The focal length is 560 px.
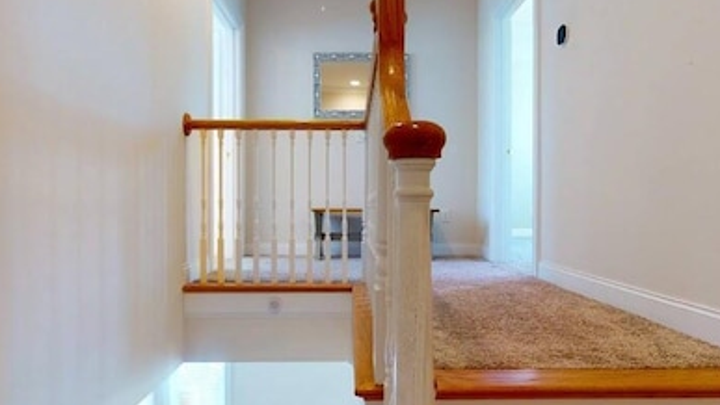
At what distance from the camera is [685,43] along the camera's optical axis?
76.2 inches

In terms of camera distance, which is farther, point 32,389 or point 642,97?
point 642,97

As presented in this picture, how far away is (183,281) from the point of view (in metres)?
2.96

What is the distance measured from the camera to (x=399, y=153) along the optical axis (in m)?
0.95

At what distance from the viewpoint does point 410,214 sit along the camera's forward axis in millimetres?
951

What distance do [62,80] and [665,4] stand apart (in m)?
2.07

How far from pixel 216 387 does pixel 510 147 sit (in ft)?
12.4

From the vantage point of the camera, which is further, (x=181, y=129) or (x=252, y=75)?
(x=252, y=75)

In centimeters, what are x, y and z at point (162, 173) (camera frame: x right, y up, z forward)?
(-93, 14, 265)

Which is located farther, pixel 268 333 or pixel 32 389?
pixel 268 333

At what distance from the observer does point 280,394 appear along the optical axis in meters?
5.76

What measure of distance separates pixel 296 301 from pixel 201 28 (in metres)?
1.75

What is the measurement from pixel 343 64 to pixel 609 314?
11.0 ft

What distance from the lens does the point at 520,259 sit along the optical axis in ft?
13.6

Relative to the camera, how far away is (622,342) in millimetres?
1790

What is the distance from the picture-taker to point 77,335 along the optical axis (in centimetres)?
178

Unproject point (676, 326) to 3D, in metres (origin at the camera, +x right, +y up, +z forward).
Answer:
(1.10, -0.43, 1.96)

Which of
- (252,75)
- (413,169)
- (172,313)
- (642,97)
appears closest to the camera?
(413,169)

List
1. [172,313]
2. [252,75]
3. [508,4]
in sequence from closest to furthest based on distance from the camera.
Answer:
[172,313] → [508,4] → [252,75]

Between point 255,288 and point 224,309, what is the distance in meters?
0.20

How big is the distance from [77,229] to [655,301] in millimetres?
2040

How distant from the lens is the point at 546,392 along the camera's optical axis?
1.37 meters

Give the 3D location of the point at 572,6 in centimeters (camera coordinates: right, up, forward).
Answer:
(110, 102, 294)
